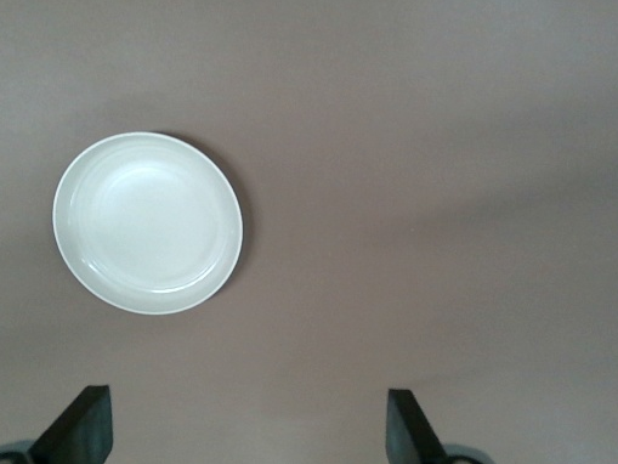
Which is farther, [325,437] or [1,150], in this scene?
[325,437]

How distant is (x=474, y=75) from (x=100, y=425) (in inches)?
17.89

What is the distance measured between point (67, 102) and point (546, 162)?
49.9cm

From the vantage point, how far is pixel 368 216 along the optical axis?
510 millimetres

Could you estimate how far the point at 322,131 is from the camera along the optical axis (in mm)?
482

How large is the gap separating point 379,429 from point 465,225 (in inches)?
10.94

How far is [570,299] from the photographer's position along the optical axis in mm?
546

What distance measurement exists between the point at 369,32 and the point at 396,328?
32.3 cm

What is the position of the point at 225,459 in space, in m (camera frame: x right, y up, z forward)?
(-0.109, -0.295, 0.603)

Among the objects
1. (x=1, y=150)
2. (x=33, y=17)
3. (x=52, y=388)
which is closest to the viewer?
(x=33, y=17)

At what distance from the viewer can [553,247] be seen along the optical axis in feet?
1.73

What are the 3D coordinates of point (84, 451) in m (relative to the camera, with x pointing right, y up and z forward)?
(-0.062, -0.061, 0.126)

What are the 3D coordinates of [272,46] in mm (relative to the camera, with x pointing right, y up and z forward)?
(-36, 181, 456)

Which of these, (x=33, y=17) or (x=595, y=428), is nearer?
(x=33, y=17)

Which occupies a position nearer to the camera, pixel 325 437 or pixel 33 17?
pixel 33 17

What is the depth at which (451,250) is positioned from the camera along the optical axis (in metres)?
0.52

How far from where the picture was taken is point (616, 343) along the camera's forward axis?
564 mm

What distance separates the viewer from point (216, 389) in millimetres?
570

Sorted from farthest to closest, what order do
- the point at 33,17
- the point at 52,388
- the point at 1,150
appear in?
the point at 52,388 → the point at 1,150 → the point at 33,17

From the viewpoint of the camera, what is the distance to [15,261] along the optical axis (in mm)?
515

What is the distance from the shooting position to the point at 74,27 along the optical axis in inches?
17.48

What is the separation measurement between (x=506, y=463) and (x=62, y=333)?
1.898 ft

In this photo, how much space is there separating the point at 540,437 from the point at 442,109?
1.412 feet
